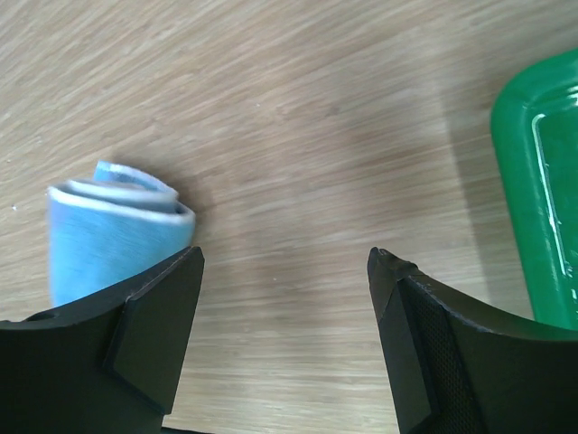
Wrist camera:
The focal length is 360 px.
<question>How far should I advance the hand so its fingertips are level with the light blue towel at 117,221 in cm? Digits only.</question>
<answer>5.2</answer>
<question>teleop check: sideways distance from claw to the light blue towel at 117,221 in cm? Digits only. Use signs: + is right.</question>
<answer>-10.2</answer>
<question>How much space is there between your fingertips and the green tray at 551,264 in cm? Digits only.</question>
<answer>11.2</answer>
